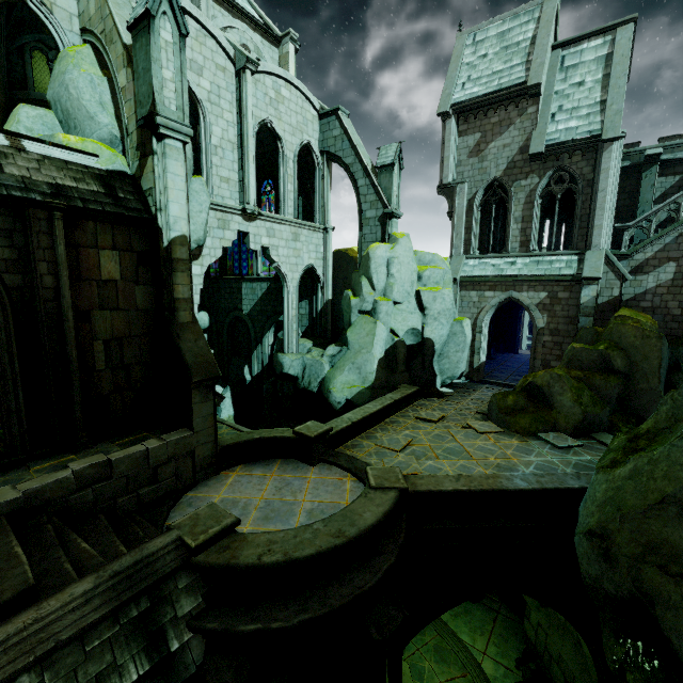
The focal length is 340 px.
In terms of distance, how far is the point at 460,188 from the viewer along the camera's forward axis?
20500 millimetres

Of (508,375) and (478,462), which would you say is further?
(508,375)

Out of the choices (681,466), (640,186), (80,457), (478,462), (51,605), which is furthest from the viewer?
(640,186)

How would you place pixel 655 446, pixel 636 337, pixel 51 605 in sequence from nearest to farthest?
pixel 51 605 → pixel 655 446 → pixel 636 337

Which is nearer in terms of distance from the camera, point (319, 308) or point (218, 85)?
point (218, 85)

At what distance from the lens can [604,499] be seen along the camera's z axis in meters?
6.66

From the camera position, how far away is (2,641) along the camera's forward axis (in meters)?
4.27

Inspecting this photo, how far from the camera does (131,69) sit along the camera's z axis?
9.16 m

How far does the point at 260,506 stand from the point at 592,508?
7.41 m

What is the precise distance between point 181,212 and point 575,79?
21.4 m

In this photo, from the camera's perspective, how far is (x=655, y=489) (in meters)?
5.81

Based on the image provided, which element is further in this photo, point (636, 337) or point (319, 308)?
point (319, 308)

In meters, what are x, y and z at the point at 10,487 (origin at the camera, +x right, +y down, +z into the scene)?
(-6.47, 2.84, 6.66)

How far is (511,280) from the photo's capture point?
18.8 m

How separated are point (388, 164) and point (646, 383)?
15.1m

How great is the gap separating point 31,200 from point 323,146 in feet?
52.0

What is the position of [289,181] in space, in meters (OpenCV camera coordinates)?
(-2.81, -8.66, 18.53)

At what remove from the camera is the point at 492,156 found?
19547mm

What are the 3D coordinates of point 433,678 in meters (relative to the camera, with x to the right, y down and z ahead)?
(3.19, 11.65, 11.81)

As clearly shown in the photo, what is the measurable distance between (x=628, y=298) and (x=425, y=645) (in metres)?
18.2

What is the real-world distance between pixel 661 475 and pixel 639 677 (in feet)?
11.1

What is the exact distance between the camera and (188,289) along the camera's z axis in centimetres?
969

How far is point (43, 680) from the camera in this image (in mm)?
4332
